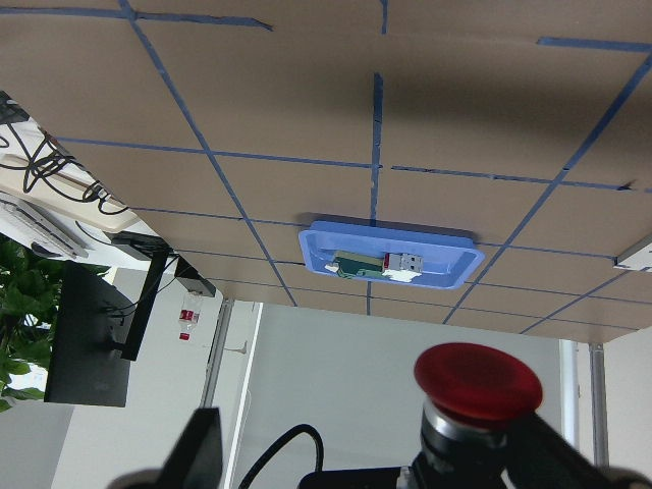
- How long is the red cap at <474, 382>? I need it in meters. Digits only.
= 0.040
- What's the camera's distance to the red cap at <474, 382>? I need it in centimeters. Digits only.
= 14.7
